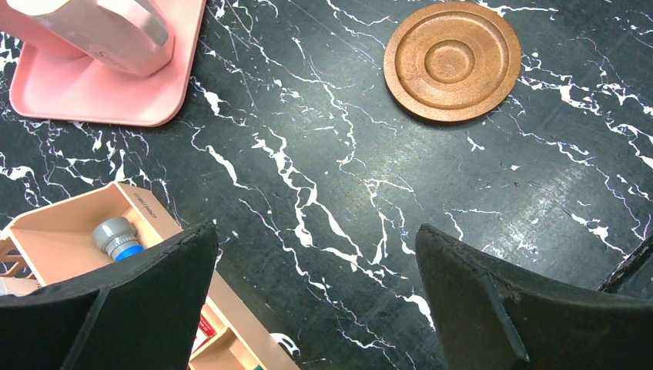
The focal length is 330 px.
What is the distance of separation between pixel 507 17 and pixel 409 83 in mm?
104

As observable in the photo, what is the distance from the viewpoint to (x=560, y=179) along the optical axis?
0.252 m

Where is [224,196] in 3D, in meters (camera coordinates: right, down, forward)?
(-0.089, 0.007, 0.307)

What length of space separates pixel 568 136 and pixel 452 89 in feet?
0.313

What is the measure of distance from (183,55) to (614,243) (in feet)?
1.338

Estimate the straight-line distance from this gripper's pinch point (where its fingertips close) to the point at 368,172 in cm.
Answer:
14.5

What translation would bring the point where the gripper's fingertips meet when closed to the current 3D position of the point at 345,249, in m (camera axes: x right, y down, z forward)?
(0.023, 0.033, 0.127)

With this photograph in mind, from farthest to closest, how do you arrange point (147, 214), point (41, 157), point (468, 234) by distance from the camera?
point (41, 157), point (147, 214), point (468, 234)

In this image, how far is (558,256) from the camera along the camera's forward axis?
243mm

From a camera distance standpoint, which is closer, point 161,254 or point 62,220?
point 161,254

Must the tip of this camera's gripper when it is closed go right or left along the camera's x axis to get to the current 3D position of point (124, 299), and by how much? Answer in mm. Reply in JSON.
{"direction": "left", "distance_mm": 44}

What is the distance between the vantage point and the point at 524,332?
0.232 ft

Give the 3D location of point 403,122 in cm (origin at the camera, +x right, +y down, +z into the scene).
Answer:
(7.1, -5.6, 28.5)

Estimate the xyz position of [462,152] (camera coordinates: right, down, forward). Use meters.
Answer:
(0.116, -0.029, 0.271)

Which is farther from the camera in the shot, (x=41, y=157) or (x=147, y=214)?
(x=41, y=157)

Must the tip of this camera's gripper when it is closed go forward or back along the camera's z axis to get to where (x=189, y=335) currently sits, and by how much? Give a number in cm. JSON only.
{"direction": "back", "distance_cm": 3.3}

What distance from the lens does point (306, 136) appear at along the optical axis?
0.988 ft

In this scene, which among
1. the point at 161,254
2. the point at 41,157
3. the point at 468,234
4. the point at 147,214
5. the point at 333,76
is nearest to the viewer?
the point at 161,254

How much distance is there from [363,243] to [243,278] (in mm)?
109

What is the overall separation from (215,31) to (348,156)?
19.6 centimetres

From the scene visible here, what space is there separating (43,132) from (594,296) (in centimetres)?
47.9

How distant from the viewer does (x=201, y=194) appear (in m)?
0.313

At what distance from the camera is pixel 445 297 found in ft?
0.374

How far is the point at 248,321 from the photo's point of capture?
26.6 cm

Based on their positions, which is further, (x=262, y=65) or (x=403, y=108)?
(x=262, y=65)

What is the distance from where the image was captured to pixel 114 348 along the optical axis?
2.92 inches

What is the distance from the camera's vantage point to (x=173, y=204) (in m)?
0.317
